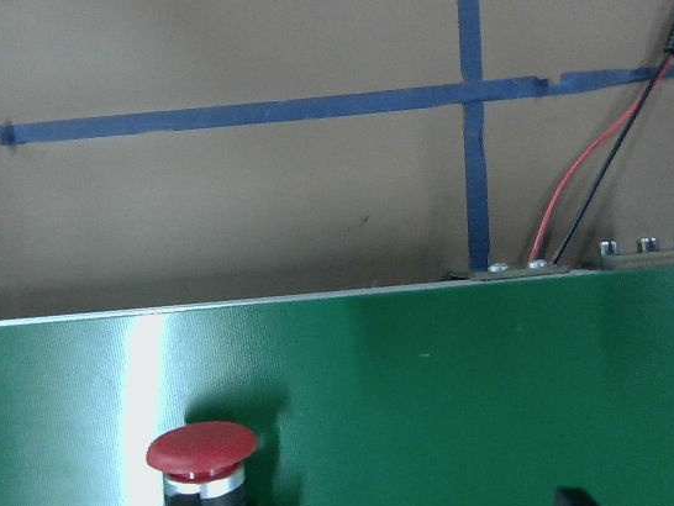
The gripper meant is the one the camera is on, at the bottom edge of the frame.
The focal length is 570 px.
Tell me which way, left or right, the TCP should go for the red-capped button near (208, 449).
left
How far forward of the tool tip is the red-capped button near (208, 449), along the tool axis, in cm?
4.6 centimetres
